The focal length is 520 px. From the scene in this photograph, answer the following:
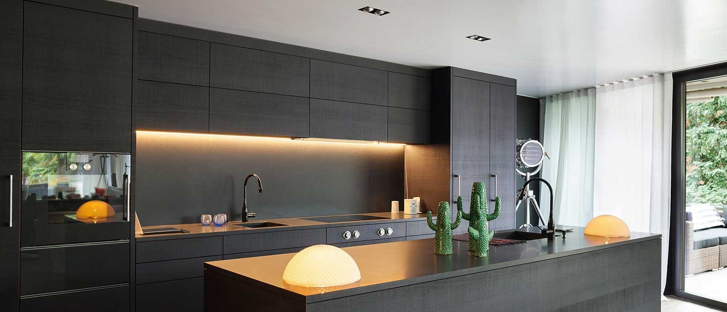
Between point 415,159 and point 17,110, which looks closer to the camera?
point 17,110

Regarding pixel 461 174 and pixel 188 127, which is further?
pixel 461 174

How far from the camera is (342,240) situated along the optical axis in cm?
446

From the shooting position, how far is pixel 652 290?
12.2 feet

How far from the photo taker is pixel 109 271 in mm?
3316

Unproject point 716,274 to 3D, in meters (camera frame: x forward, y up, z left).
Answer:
(5.25, -1.20, -3.58)

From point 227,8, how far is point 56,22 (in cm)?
102

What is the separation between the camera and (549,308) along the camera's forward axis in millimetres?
2789

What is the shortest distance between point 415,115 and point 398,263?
126 inches

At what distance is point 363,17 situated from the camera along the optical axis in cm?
365

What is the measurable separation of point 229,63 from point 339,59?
109 centimetres

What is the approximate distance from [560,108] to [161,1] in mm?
5399

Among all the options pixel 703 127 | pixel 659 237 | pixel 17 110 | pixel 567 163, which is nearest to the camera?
pixel 17 110

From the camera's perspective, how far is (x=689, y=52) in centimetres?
461

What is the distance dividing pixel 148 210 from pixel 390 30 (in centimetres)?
237

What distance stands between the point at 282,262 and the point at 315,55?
8.58 feet

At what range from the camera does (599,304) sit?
3.17 metres

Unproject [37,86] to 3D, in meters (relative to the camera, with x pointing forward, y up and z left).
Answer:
(3.10, 0.42, 1.95)

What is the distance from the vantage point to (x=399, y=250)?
2779 millimetres

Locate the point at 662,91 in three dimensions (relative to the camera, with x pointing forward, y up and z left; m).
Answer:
(5.55, 0.69, -3.20)

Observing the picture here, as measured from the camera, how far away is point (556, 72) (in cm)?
554

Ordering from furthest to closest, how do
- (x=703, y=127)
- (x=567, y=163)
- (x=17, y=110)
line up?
(x=567, y=163), (x=703, y=127), (x=17, y=110)

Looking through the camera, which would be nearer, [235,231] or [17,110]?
[17,110]
